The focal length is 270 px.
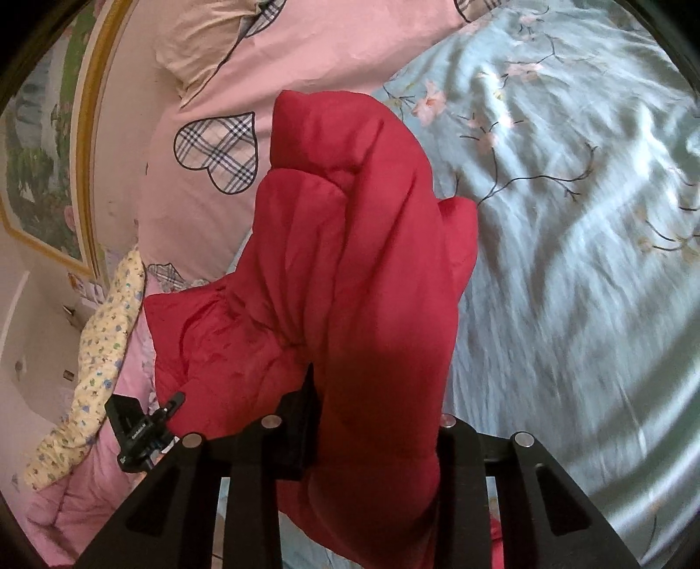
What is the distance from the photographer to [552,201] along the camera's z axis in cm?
14.6

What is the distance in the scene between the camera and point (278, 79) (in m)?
0.326

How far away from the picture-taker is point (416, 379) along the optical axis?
0.247 ft

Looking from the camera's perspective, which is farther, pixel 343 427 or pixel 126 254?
pixel 126 254

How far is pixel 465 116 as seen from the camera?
23.4cm

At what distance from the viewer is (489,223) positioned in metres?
0.189

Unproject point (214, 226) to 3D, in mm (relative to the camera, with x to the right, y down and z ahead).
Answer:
(-353, -184, 594)

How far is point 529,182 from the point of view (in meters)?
0.165

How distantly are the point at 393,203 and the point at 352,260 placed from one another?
0.086 feet

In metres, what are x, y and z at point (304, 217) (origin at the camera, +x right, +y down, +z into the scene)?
(-0.022, -0.035, 0.110)

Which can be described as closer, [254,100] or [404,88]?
[404,88]

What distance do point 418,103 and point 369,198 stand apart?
31.3 centimetres

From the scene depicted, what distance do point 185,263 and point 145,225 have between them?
182 mm

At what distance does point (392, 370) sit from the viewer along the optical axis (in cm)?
7.6

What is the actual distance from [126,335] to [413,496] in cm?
94.3

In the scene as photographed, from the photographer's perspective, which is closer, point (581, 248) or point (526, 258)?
point (581, 248)

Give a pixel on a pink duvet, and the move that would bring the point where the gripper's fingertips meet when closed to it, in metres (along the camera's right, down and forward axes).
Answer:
[210,145], offset (-0.287, -0.341, 0.283)

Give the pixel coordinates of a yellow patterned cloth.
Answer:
(104,350)

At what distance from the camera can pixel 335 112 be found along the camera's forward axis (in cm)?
10.9
